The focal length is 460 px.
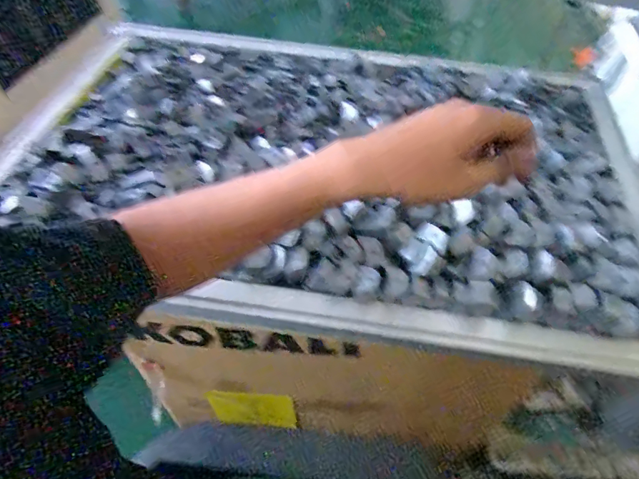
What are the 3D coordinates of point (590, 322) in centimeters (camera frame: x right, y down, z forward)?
(28.0, 8.6, 45.7)

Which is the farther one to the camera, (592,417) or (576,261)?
(592,417)

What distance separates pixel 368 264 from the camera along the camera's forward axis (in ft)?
1.66

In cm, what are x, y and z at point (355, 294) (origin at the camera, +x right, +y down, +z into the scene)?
(4.0, 6.0, 48.8)

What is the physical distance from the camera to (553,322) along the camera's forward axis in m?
0.46

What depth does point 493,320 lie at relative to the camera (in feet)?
1.54

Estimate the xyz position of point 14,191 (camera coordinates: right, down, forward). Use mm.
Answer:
(-394, -61, 617)

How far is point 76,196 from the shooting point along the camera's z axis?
622mm

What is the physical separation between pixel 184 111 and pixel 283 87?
179mm

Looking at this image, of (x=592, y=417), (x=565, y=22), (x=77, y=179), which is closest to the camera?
(x=77, y=179)

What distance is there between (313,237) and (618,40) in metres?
1.07

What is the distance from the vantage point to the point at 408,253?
50.6 cm

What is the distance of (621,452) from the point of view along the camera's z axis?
2.791ft

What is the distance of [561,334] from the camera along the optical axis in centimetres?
46.1

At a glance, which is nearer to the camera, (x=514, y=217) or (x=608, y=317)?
(x=608, y=317)

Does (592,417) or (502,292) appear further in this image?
(592,417)

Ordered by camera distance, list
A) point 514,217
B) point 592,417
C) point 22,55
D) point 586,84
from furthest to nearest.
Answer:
point 22,55, point 592,417, point 586,84, point 514,217

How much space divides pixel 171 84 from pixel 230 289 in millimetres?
421

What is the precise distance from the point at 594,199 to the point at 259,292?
0.44 metres

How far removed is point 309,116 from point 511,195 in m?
0.31

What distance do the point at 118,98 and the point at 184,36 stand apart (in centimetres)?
21.3

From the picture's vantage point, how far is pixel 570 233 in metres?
0.51

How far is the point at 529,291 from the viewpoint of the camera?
45.8 centimetres
